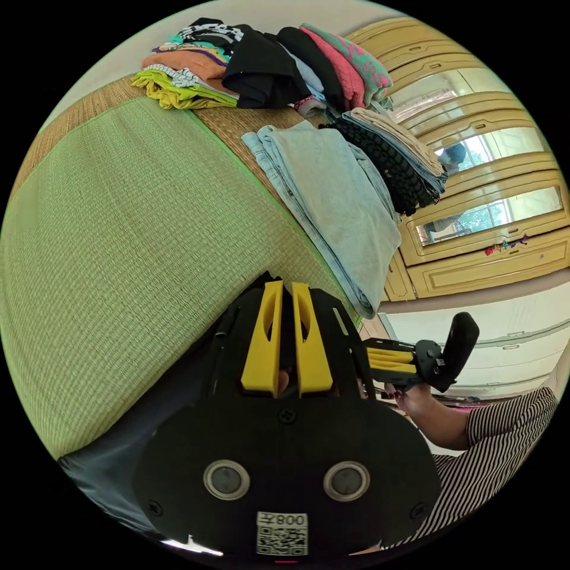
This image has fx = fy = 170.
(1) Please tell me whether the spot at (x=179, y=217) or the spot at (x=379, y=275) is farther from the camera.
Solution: The more distant is the spot at (x=379, y=275).
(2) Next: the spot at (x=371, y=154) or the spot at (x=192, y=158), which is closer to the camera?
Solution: Closer: the spot at (x=192, y=158)
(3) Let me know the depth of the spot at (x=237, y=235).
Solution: 269 millimetres, roughly.
